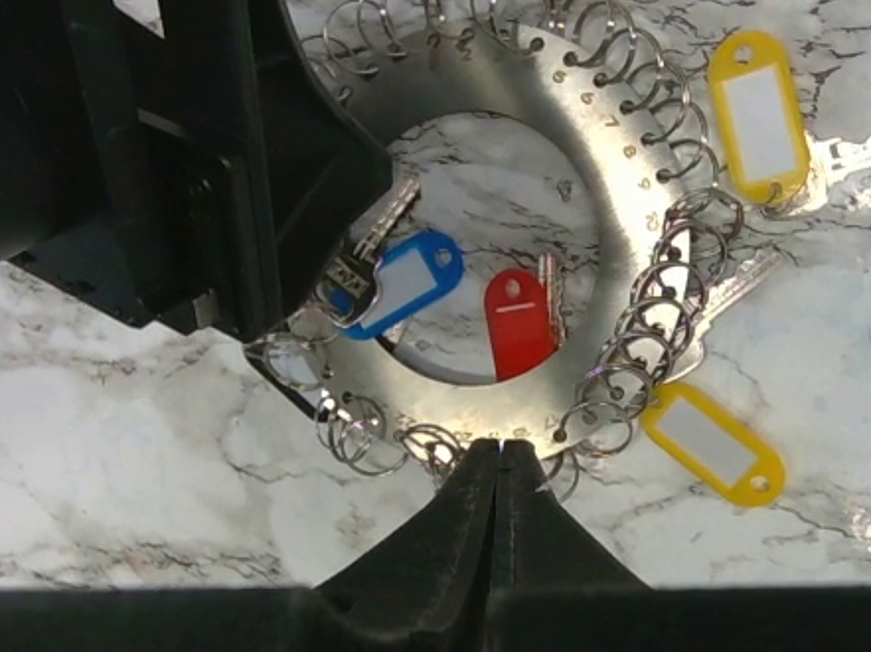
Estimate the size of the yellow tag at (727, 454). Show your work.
Actual span: about 4.6 cm
Endpoints: (656, 399), (777, 493)
Apparent span = sqrt((777 - 656)^2 + (493 - 399)^2) = 153 px
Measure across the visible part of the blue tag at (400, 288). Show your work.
Actual span: about 2.1 cm
Endpoints: (383, 259), (416, 314)
Apparent span = sqrt((416 - 383)^2 + (314 - 259)^2) = 64 px
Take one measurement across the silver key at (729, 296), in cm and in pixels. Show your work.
Actual span: about 4.4 cm
Endpoints: (673, 366), (767, 249)
Apparent span = sqrt((767 - 673)^2 + (366 - 249)^2) = 150 px
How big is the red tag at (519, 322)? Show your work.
Actual span: about 3.3 cm
Endpoints: (509, 269), (528, 370)
Apparent span = sqrt((528 - 509)^2 + (370 - 269)^2) = 103 px
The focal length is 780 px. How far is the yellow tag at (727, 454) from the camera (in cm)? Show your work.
Distance from the camera = focal length * actual span / apparent span = 780 * 4.6 / 153 = 23.5 cm
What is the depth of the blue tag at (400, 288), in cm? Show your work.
Distance from the camera = focal length * actual span / apparent span = 780 * 2.1 / 64 = 25.6 cm
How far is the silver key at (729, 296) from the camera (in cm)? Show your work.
Distance from the camera = focal length * actual span / apparent span = 780 * 4.4 / 150 = 22.9 cm
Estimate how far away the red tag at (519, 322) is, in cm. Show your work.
Distance from the camera = focal length * actual span / apparent span = 780 * 3.3 / 103 = 25.0 cm
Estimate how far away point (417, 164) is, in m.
0.25
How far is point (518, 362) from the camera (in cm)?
25.0
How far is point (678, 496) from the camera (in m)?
0.24
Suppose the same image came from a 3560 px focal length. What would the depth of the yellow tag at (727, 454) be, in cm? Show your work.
Distance from the camera = focal length * actual span / apparent span = 3560 * 4.6 / 153 = 107.0 cm
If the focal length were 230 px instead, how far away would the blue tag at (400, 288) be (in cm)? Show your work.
Distance from the camera = focal length * actual span / apparent span = 230 * 2.1 / 64 = 7.5 cm
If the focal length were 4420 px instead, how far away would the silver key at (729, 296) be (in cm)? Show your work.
Distance from the camera = focal length * actual span / apparent span = 4420 * 4.4 / 150 = 129.7 cm
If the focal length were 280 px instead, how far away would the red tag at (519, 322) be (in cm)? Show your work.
Distance from the camera = focal length * actual span / apparent span = 280 * 3.3 / 103 = 9.0 cm
